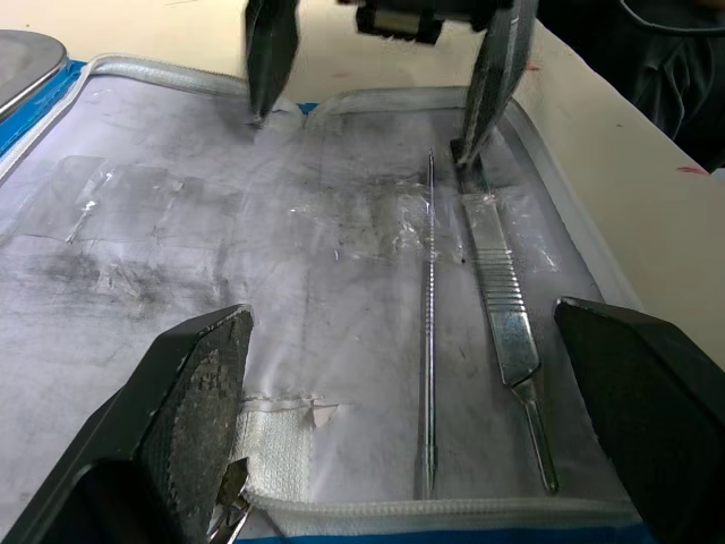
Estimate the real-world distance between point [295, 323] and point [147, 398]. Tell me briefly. Somewhere around 44mm.
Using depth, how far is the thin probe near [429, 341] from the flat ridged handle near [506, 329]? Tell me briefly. Around 18mm.
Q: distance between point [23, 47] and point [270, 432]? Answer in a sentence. It comes to 221mm.
